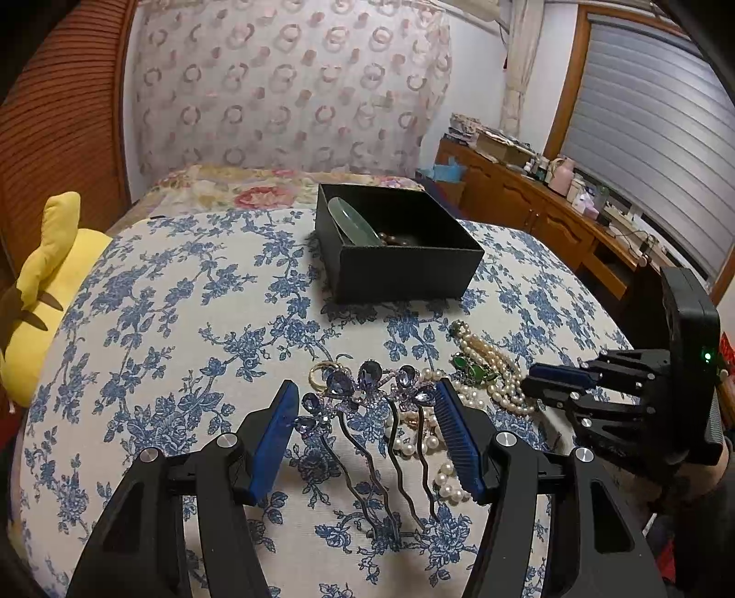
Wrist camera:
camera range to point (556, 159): 49.6 in
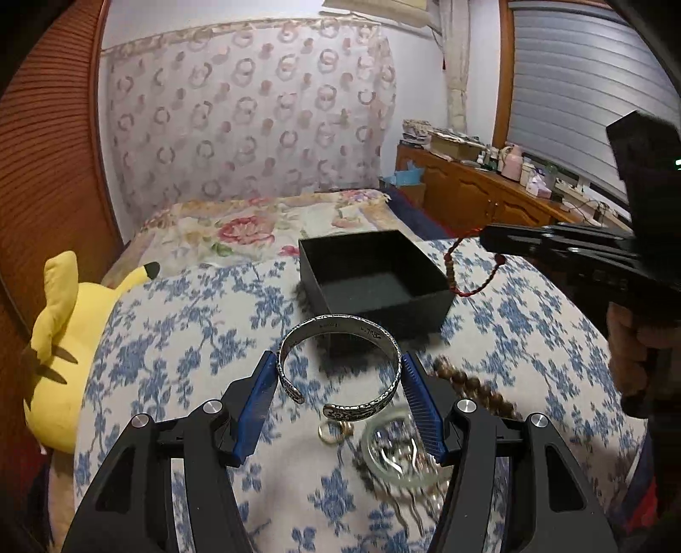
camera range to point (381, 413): 7.2 in
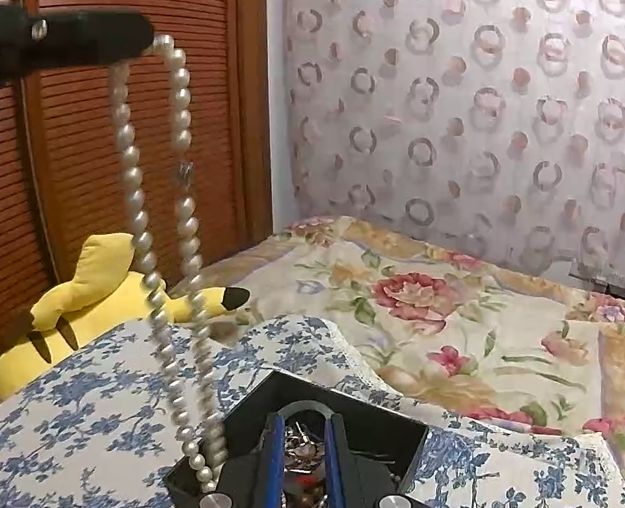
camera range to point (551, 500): 8.9 in
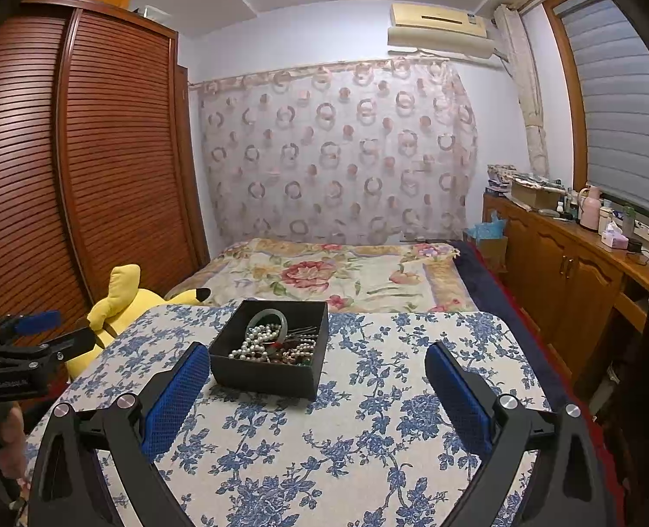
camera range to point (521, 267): 55.5 in
